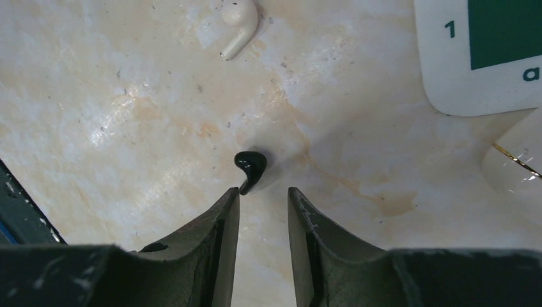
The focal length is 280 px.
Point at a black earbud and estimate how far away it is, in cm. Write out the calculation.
Position in the image: (251, 161)
Opposite edges: (248, 151), (254, 184)
Size in pixels = √((254 - 248)² + (184 - 151)²) = 34 px
Actual size ≈ 2.0 cm
Depth = focal length × actual size / size in pixels = 280 × 2.0 / 34 = 16.5 cm
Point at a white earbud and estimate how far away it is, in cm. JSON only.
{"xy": [240, 12], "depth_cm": 12.8}
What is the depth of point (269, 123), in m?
0.15
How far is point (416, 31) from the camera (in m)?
0.12
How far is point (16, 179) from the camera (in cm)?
25.7
